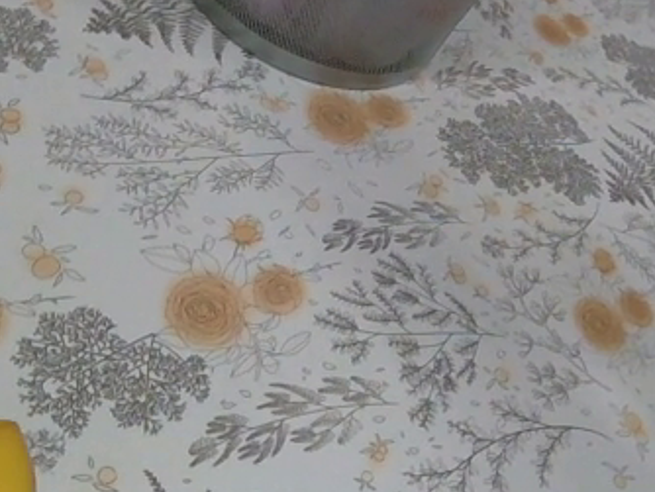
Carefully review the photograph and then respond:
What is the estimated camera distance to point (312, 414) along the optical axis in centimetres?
38.7

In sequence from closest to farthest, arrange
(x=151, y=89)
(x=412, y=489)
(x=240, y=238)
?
(x=412, y=489)
(x=240, y=238)
(x=151, y=89)

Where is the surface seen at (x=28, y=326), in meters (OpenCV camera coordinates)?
(-0.133, 0.035, 0.357)

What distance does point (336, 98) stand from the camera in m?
0.513

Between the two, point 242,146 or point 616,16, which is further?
point 616,16

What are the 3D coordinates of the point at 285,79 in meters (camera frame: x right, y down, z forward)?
(-0.028, -0.111, 0.505)

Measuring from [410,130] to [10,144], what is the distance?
0.254m

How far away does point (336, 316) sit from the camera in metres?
0.422

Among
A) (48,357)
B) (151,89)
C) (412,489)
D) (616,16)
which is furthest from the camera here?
(616,16)

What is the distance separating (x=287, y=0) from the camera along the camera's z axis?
0.463 meters

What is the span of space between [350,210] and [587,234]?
189 millimetres

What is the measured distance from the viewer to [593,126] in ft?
2.018

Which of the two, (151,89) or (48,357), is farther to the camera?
(151,89)

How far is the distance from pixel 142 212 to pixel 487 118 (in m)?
0.279

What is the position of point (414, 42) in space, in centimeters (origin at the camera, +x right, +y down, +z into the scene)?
(5.9, -13.8, 50.5)

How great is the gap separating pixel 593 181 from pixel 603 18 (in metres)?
0.244

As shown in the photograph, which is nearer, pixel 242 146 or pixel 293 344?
pixel 293 344

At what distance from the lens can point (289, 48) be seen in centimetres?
49.2

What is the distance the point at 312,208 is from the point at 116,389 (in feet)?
0.509

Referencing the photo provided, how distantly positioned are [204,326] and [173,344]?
1.8 centimetres

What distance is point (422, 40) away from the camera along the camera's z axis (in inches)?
20.04

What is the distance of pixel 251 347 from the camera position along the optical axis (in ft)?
1.290

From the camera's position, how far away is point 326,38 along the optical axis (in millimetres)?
481
